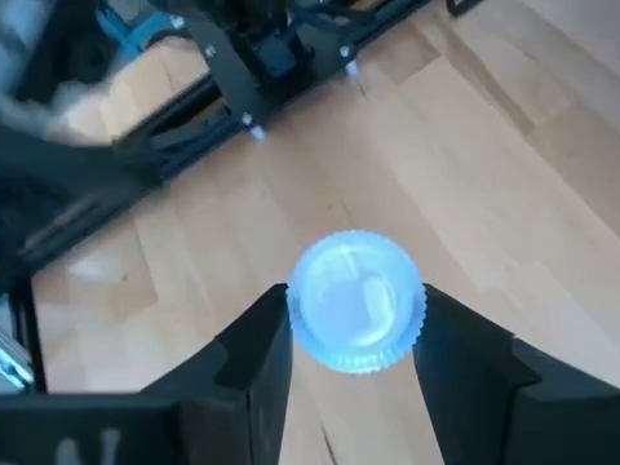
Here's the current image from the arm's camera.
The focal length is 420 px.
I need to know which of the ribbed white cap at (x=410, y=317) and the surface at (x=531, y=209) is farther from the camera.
The surface at (x=531, y=209)
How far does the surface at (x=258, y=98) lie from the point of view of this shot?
38.2 centimeters
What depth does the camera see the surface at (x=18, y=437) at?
3.4 centimeters
